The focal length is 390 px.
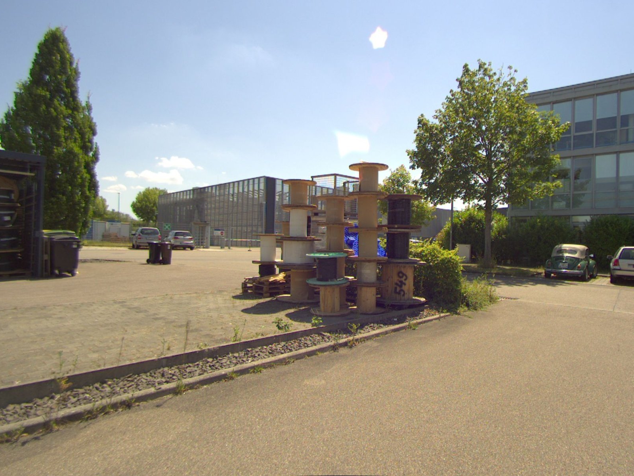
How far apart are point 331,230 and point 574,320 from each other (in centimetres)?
504

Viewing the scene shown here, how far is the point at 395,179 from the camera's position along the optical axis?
97.1 ft

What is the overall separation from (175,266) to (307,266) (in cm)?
873

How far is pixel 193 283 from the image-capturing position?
10.7m

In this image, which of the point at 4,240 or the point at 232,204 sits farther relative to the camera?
the point at 232,204

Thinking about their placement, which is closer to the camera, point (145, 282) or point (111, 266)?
point (145, 282)

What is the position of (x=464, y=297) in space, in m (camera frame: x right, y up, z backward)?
(3.43, -1.32, -8.82)

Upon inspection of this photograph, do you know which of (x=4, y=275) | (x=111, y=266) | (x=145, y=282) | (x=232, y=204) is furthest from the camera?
(x=232, y=204)

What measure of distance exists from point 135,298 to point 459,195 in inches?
671

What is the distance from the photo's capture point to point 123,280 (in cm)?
1132

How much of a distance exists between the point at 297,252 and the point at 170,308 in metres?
2.73

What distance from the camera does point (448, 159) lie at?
61.2 feet

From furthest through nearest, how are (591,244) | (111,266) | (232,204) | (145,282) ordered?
(232,204)
(591,244)
(111,266)
(145,282)

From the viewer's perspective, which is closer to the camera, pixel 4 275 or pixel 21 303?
pixel 21 303

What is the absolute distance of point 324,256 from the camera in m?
7.30

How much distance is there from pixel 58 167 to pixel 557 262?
20680mm

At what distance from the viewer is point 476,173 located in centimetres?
1950

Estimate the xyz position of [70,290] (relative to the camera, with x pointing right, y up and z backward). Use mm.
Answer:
(-5572, -1155, -9244)

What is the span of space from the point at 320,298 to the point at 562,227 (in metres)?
19.1

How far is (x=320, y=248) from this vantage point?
26.4 feet

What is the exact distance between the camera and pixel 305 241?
868 cm

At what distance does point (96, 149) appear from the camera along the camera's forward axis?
17.9 metres

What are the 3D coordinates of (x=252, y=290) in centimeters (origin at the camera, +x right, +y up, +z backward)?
(-155, -122, -959)
